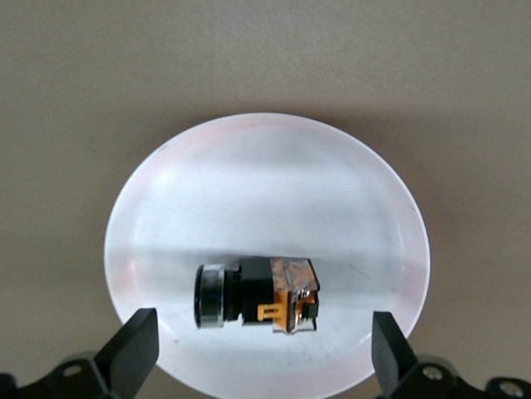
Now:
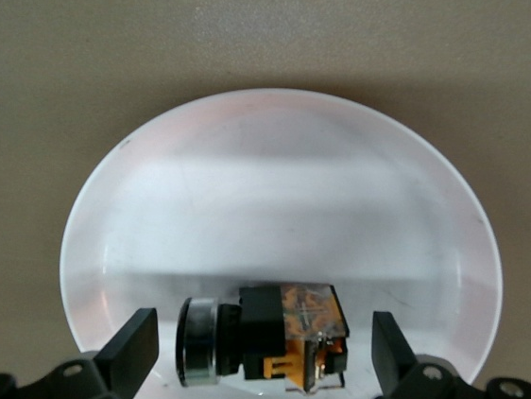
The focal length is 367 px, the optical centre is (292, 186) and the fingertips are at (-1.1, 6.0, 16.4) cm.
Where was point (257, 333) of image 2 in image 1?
[253, 288]
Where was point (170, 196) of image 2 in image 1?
[189, 189]
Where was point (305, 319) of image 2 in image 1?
[288, 279]
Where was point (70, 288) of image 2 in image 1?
[110, 257]
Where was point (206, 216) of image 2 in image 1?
[215, 205]
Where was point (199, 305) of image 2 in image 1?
[210, 269]
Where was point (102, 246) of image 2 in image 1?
[134, 227]
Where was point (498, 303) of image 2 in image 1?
[427, 270]
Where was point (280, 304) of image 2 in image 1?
[270, 270]
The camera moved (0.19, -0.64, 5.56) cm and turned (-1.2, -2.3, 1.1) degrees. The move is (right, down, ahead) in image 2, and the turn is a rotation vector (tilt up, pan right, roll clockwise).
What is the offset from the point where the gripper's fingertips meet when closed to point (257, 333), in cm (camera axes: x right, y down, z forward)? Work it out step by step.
Same point in image 1: (253, 288)
Lens distortion: small
Without the rotation = (253, 288) rotated by (1.2, 2.3, -1.1) degrees = (270, 280)
Disparity in y = 280 − 333 = -53 px
Pixels from centre = 280 − 186 = 94 px
Depth = (focal length × move down − pixels from centre × move ahead) ÷ disparity = (367 × (-0.64) − 94 × 5.56) ÷ (-53) = (-234.88 − 522.64) ÷ (-53) = -757.52 ÷ (-53) = 14.3 cm
Right of the camera = (x − centre x) × depth ÷ focal length = (257 − 292) × 14.3 ÷ 367 = -1.4 cm
Down from the camera = (y − centre y) × depth ÷ focal length = (333 − 186) × 14.3 ÷ 367 = 5.7 cm
From the fingertips = (right, down, depth) − fingertips = (-1.4, 5.7, 14.3) − (-1.1, 6.0, 16.4) = (-0.3, -0.3, -2.1) cm
Would the fingertips close on that exact spot? yes
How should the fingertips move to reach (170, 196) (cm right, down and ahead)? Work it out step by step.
Same point in image 1: (189, 189)
Lens distortion: small
Without the rotation = (189, 189) rotated by (1.2, 2.3, -1.1) degrees = (205, 183)
Disparity in x = 205 − 170 = 35 px
Pixels from centre = 205 − 292 = -87 px
Depth = (focal length × move right − pixels from centre × move ahead) ÷ disparity = (367 × 0.19 − (-87) × 5.56) ÷ 35 = (69.73 − (-483.72)) ÷ 35 = 553.45 ÷ 35 = 15.8 cm
Right of the camera = (x − centre x) × depth ÷ focal length = (170 − 292) × 15.8 ÷ 367 = -5.3 cm
Down from the camera = (y − centre y) × depth ÷ focal length = (196 − 186) × 15.8 ÷ 367 = 0.4 cm
From the fingertips = (right, down, depth) − fingertips = (-5.3, 0.4, 15.8) − (-1.1, 6.0, 16.4) = (-4.2, -5.6, -0.6) cm
Would the fingertips close on that exact spot? no
